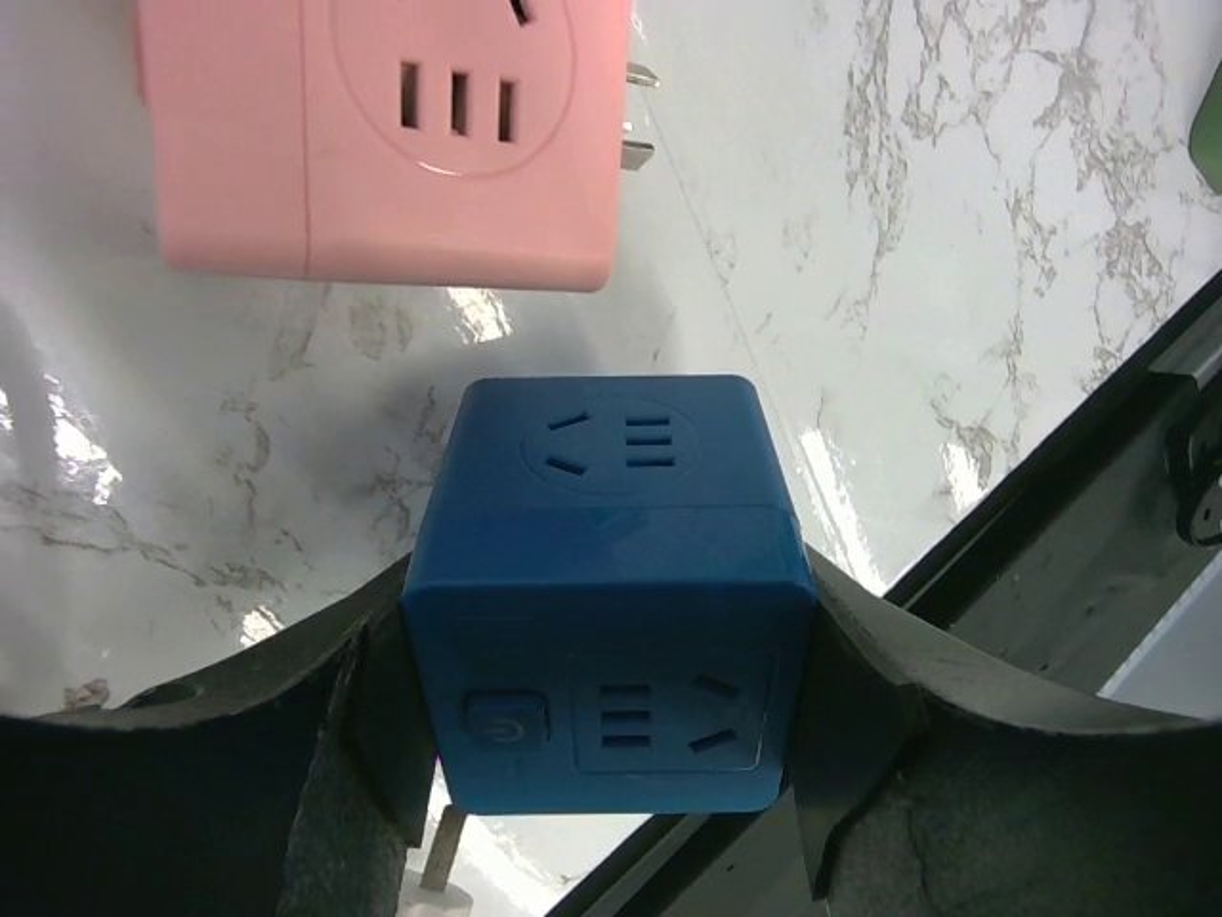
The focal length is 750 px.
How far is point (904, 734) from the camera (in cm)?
7.8
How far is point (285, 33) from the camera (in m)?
0.084
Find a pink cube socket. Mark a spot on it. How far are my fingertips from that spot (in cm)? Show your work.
Where the fingertips would meet: pixel (613, 555), depth ≈ 14.9 cm
Pink cube socket: pixel (382, 134), depth ≈ 9.1 cm
Forward = object depth − fingertip depth = 9.1 − 14.9 = -5.8 cm
Right of the fingertips ≈ -2.8 cm
Down from the fingertips ≈ -5.9 cm
Total distance = √(forward² + right² + down²) = √((-5.8)² + (-2.8)² + (-5.9)²) = 8.7 cm
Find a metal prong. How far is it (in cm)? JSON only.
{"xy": [442, 856], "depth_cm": 17.7}
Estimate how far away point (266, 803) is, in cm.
6.6
